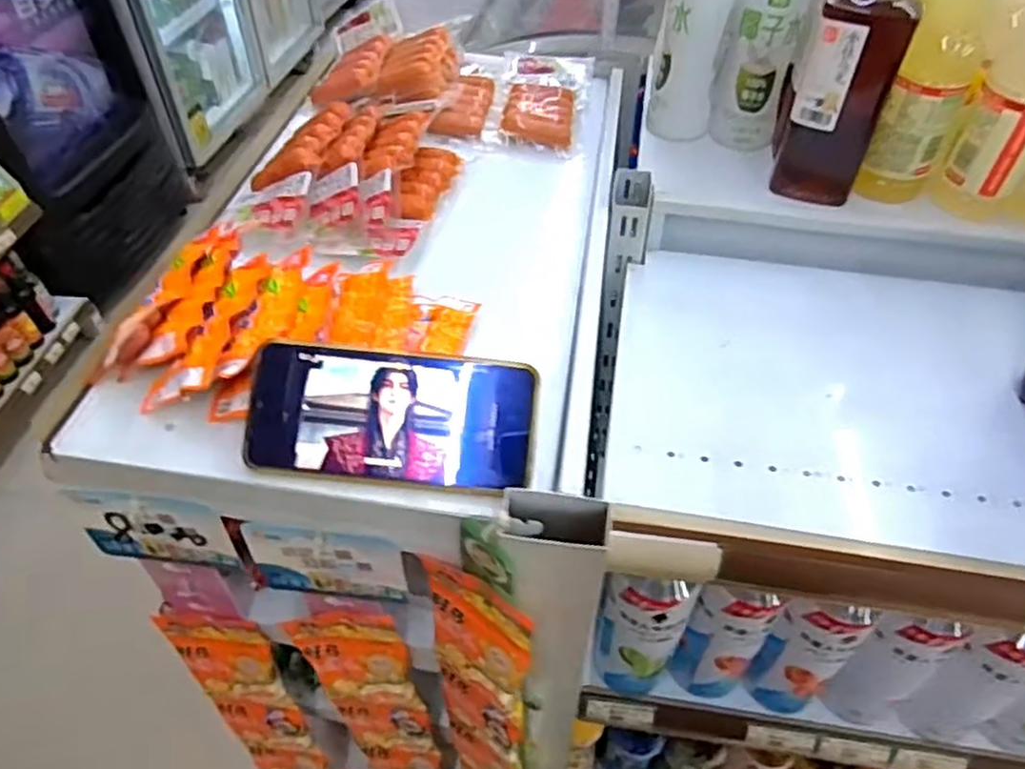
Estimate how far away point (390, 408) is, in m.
0.407
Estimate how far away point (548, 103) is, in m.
0.701
